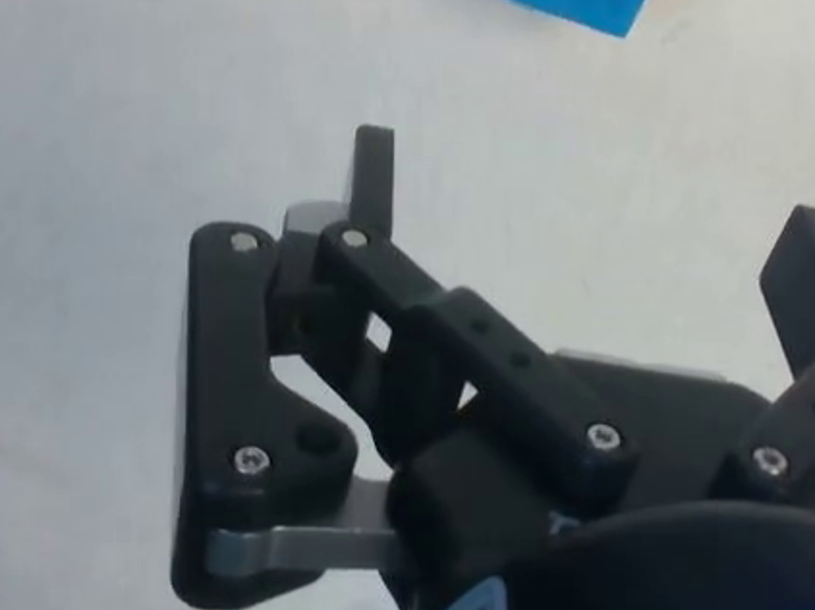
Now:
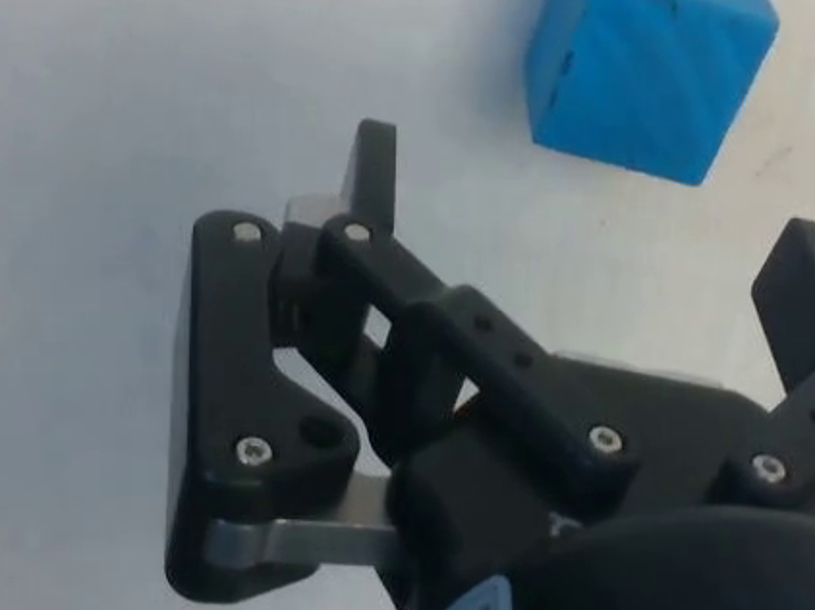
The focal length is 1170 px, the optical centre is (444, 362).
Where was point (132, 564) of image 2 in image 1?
[119, 373]
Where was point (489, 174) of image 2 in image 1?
[451, 31]
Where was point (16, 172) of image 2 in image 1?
[53, 9]
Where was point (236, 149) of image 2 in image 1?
out of view
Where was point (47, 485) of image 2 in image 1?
[50, 297]
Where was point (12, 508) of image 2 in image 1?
[17, 318]
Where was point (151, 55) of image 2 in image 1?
out of view
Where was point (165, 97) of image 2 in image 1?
out of view
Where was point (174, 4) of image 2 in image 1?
out of view
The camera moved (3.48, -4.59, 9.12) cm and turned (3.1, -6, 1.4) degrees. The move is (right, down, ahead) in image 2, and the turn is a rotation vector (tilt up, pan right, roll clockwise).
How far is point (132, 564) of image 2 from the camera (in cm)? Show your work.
Same point in image 1: (119, 373)
Lens distortion: small
With the camera's turn undone = (119, 373) rotated by (-3.1, 6, -1.4) degrees = (248, 442)
Parallax in y = 442 - 564 = -122 px
Pixels from centre = 442 - 362 = 80 px
Depth = (focal length * move down - pixels from centre * move ahead) / parallax = (1170 * (-4.59) - 80 * 9.12) / (-122) = (-5370.3 - 729.6) / (-122) = -6099.9 / (-122) = 50.0 cm
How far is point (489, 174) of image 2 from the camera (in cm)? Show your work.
Same point in image 1: (451, 31)
Lens distortion: small
With the camera's turn undone = (451, 31) rotated by (-3.1, 6, -1.4) degrees = (566, 95)
Parallax in y = 95 - 174 = -79 px
Pixels from centre = 95 - 362 = -267 px
Depth = (focal length * move down - pixels from centre * move ahead) / parallax = (1170 * (-4.59) - (-267) * 9.12) / (-79) = (-5370.3 - (-2435.04)) / (-79) = -2935.26 / (-79) = 37.2 cm
